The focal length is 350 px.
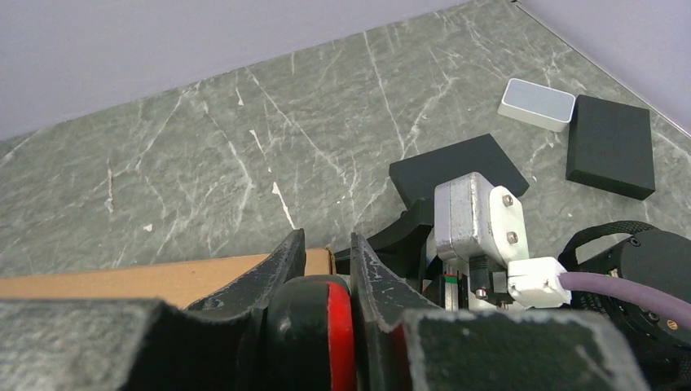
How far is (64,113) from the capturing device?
0.580 meters

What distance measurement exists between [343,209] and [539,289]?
0.341 m

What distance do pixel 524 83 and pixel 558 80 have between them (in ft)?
0.285

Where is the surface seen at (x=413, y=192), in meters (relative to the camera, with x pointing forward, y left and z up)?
(0.460, -0.090, 0.007)

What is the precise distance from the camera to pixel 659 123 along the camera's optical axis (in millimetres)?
546

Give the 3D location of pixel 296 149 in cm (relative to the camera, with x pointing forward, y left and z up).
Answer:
(53.7, 7.4, 7.4)

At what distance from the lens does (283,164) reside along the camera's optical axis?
522mm

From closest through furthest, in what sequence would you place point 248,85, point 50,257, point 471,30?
point 50,257
point 248,85
point 471,30

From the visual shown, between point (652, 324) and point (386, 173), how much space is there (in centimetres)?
37.0

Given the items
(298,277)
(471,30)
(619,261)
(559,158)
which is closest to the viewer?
(298,277)

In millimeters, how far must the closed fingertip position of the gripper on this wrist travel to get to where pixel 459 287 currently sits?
93

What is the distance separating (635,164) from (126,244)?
0.692 metres

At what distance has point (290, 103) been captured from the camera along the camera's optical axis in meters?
0.590

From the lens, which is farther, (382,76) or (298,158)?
(382,76)

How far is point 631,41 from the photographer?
0.608 metres

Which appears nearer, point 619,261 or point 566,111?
point 619,261

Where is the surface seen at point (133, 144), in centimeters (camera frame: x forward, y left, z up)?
(55.2, 33.4, 8.4)

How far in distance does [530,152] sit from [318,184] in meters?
0.318

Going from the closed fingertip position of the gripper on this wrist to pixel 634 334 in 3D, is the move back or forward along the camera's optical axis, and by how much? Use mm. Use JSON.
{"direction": "forward", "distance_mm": 20}

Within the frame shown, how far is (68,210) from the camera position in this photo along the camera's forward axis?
49.0 centimetres

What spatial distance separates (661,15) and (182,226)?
797mm

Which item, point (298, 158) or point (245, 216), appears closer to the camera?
point (245, 216)

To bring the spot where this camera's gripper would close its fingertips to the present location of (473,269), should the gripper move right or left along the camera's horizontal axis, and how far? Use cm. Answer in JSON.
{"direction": "right", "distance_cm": 6.5}

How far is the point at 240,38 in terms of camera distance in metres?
0.607

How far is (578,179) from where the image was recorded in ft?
1.595

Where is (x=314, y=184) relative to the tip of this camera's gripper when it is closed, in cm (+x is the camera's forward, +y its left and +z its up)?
(35.2, 3.7, 3.6)

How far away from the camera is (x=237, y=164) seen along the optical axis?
1.721ft
